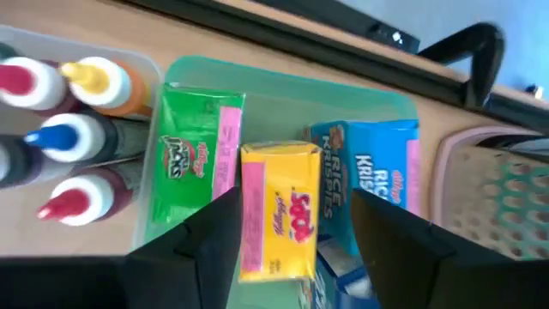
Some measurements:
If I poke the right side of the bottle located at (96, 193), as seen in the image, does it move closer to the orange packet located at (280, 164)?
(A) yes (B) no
(B)
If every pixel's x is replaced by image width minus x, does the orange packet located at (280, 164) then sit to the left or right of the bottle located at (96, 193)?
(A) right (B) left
(B)
